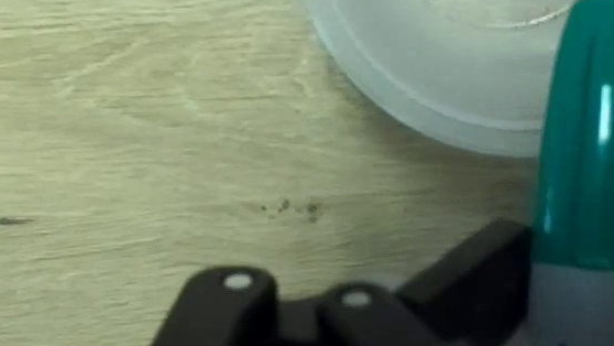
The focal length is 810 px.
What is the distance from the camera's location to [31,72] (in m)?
0.284

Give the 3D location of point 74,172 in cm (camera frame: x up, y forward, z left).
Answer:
(0.0, 29.4, 8.0)

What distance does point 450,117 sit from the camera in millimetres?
204

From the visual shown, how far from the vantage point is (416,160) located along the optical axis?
27.7 centimetres

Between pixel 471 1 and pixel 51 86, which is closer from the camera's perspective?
pixel 471 1

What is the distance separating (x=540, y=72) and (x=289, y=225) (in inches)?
4.19

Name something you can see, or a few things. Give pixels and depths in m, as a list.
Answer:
- marker (591, 204): 0.138 m

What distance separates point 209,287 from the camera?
12.6 centimetres

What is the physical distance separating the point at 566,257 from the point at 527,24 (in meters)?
0.136

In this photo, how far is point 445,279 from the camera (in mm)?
132

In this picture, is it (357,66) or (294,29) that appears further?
(294,29)

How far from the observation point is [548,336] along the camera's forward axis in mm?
140

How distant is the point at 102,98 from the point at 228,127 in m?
0.043

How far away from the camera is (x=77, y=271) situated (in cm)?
30.6

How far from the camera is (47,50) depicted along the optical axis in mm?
281

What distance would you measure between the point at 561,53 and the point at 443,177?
0.439 feet

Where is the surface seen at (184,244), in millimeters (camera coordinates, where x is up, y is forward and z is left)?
(-25, 298, 43)

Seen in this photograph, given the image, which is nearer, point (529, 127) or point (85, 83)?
point (529, 127)
